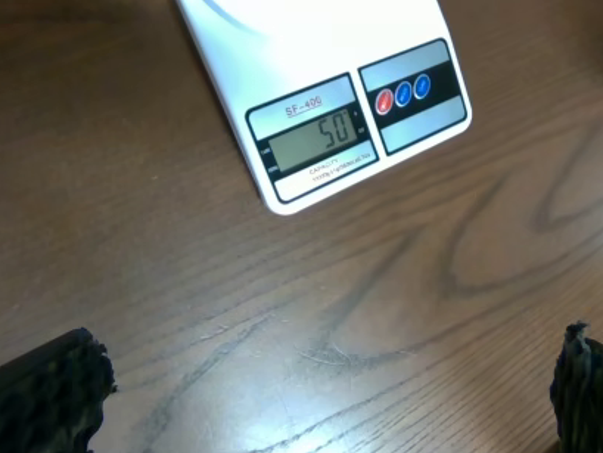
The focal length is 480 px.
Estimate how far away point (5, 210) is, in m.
0.23
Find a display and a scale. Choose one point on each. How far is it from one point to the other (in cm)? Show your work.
Display: pixel (323, 135), depth ~ 27.4 cm
Scale: pixel (326, 46), depth ~ 27.1 cm
Gap across the image ~ 5.0 cm
Depth gap = 27.4 - 27.1 = 0.3 cm
Straight-line distance = sqrt(gap across the image**2 + depth gap**2) = sqrt(5.0**2 + 0.3**2) = 5.0 cm
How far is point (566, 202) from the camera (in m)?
0.37
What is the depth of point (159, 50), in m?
0.26
